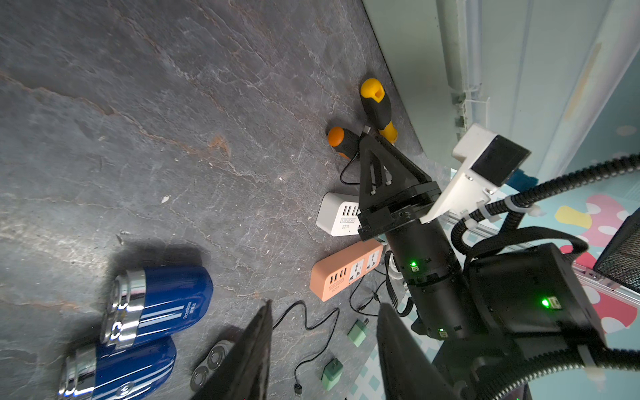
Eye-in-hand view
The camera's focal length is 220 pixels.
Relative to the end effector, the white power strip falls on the right.
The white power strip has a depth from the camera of 29.8 cm.
